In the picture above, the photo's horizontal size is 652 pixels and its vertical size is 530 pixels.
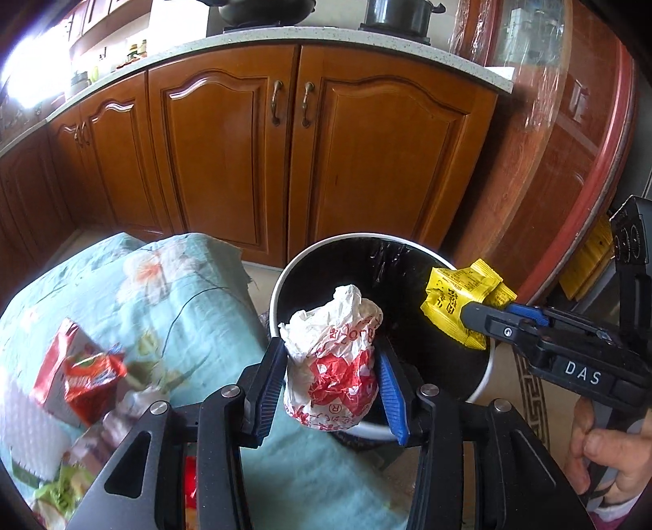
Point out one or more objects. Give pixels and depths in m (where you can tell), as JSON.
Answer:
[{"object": "red-rimmed round tabletop", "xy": [571, 183]}, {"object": "teal flowered cloth", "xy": [195, 294], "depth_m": 0.214}, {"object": "yellow wrapper", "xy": [452, 294], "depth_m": 0.160}]

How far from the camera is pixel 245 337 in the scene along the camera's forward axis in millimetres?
195

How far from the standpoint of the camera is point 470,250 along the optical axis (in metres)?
0.645

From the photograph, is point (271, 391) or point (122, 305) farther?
point (122, 305)

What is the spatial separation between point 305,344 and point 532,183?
0.558 meters

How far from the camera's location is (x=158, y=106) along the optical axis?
456 mm

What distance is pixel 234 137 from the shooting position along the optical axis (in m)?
0.536

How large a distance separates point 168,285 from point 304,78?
49.9 cm

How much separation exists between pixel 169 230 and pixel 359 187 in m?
0.717

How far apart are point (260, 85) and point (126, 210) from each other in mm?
761

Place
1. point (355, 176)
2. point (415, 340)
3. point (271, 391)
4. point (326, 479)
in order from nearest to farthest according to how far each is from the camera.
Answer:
1. point (271, 391)
2. point (326, 479)
3. point (415, 340)
4. point (355, 176)

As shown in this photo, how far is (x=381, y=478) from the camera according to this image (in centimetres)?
13.9

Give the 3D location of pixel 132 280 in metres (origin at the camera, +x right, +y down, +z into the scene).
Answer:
(-0.216, 0.002, 0.212)

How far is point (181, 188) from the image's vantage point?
0.665 m

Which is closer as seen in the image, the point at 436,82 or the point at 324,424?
the point at 324,424

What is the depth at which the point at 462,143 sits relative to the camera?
461 millimetres

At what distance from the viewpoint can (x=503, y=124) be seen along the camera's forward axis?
1.460 ft

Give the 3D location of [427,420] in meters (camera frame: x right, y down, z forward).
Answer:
(0.029, 0.042, 0.062)
